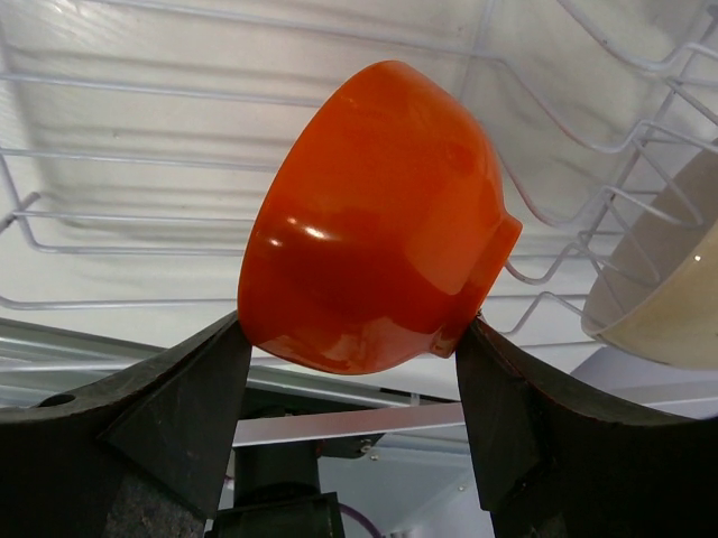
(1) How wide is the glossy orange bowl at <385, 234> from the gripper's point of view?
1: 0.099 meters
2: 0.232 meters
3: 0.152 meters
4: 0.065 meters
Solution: 4: 0.065 meters
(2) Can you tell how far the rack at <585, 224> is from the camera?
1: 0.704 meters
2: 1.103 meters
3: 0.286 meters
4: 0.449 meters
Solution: 3: 0.286 meters
